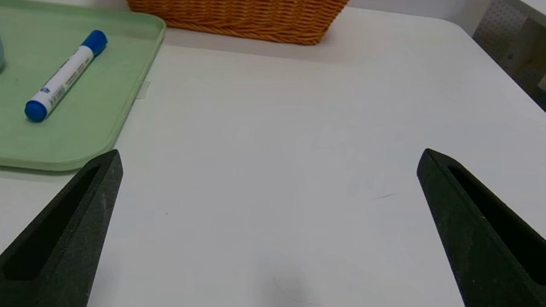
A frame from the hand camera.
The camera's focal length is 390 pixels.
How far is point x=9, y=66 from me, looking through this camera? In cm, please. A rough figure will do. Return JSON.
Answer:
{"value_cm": 34}
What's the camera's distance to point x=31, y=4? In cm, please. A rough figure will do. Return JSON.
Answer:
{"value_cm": 43}
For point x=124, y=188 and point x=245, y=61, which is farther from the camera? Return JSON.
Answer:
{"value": "point x=245, y=61"}
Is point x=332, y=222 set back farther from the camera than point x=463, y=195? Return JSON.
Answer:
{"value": true}
